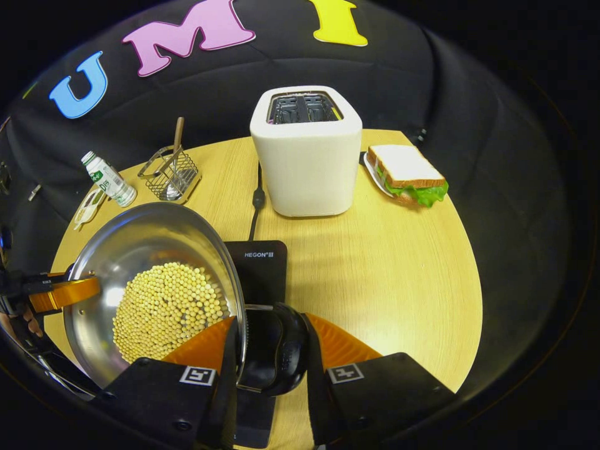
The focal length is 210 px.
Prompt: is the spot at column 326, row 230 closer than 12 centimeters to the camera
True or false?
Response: false

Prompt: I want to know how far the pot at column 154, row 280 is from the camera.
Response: 19.3 centimeters

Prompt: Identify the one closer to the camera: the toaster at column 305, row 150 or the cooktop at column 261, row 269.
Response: the toaster

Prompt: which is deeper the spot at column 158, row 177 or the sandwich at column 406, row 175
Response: the spot at column 158, row 177

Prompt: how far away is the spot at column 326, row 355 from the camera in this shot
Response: 7.9 centimeters

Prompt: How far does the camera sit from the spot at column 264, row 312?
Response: 18.3 centimeters

